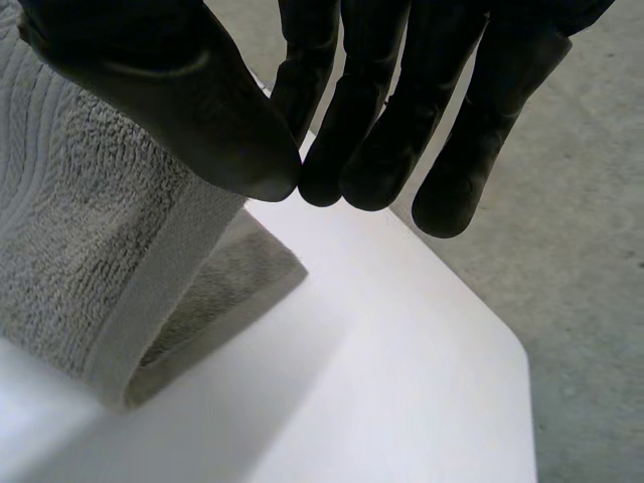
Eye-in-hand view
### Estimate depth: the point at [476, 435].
Looks like 15.5 inches.

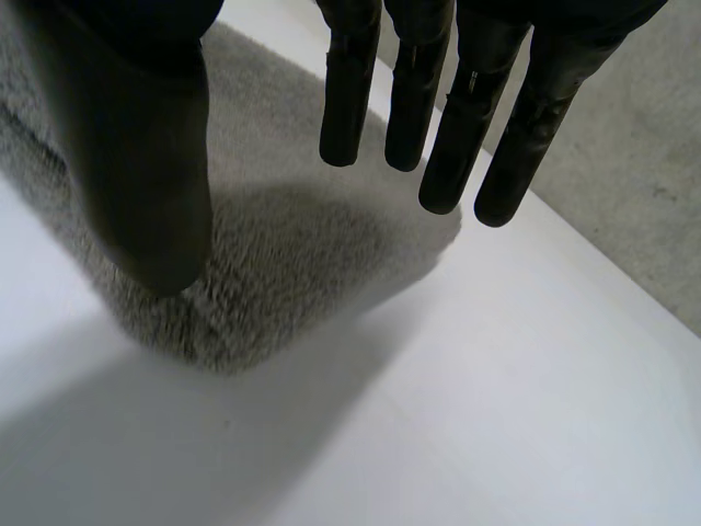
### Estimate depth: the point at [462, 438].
Looks like 7.8 inches.

